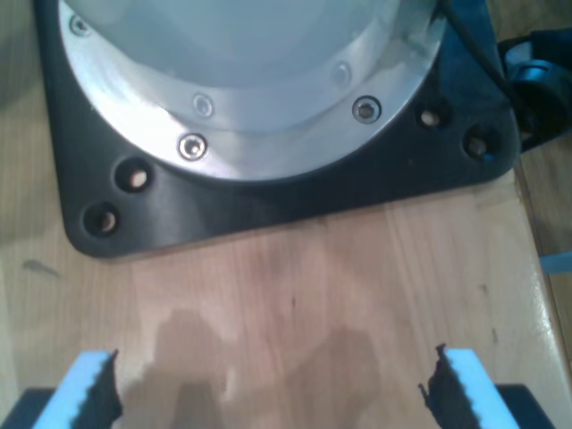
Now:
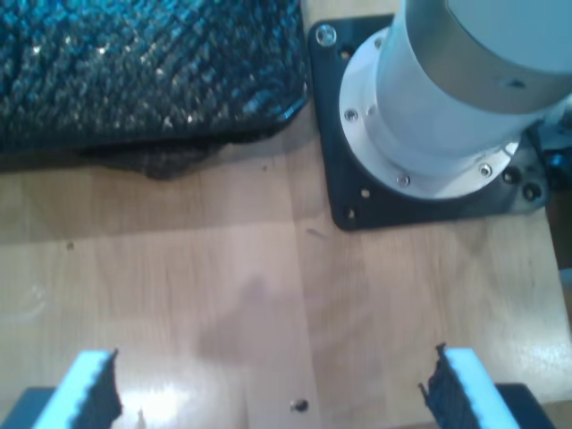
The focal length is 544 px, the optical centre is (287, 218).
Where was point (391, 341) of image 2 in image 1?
out of view
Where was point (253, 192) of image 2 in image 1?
out of view
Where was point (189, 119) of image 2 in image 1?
out of view
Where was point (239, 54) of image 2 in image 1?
out of view
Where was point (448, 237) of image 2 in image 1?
[308, 252]
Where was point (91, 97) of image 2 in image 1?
out of view
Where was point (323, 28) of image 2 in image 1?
out of view
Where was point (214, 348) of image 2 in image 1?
out of view
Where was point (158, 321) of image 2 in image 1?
out of view
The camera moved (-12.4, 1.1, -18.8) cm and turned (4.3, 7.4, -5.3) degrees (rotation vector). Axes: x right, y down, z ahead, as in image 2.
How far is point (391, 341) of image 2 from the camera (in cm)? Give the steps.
Same point in image 1: out of view, so can't triangulate
Depth by eye ≈ 34.6 cm
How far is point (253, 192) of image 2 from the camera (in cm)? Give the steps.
Same point in image 1: out of view, so can't triangulate
Depth by eye ≈ 35.9 cm
